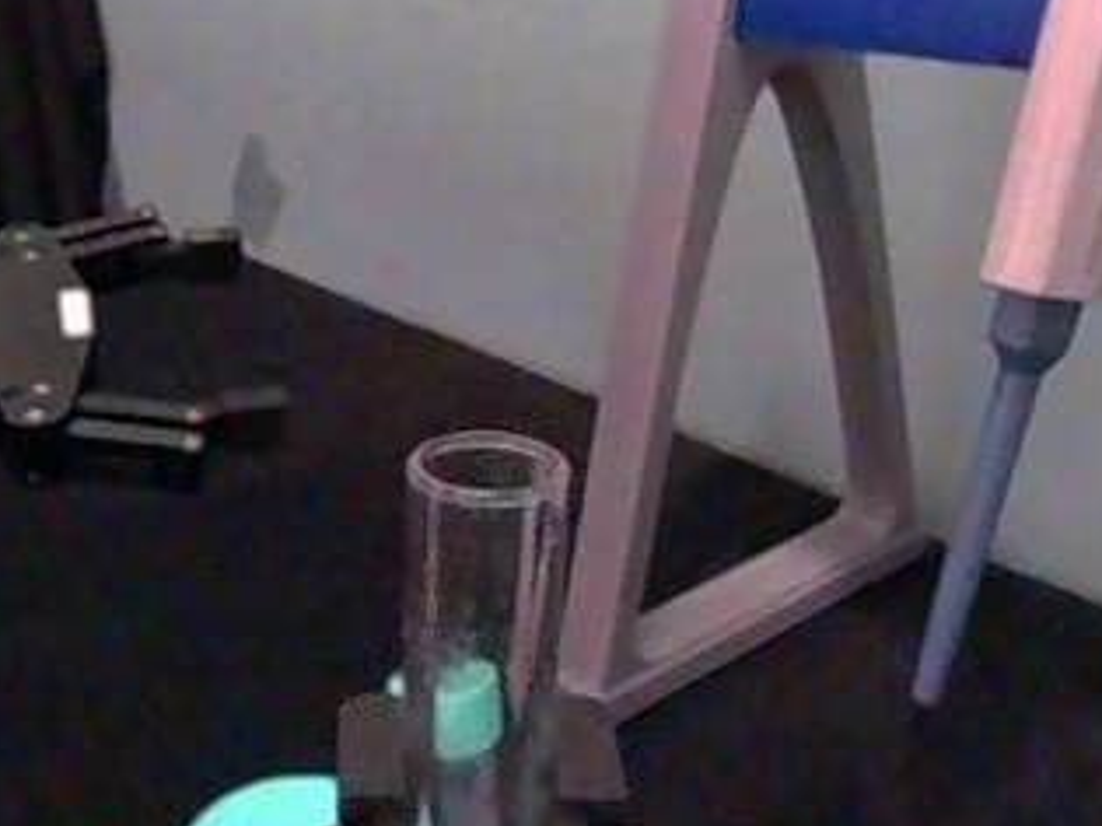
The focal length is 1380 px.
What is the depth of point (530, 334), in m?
0.70
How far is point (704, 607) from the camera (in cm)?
46.0
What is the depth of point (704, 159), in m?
0.39
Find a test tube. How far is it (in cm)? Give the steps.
Location: (470, 701)
Edge pixels: (407, 724), (547, 724)
Size in pixels = 547 - 407 = 140 px
Real size: about 1.4 cm
Distance = focal length * real size / size in pixels = 1380 * 1.4 / 140 = 13.8 cm
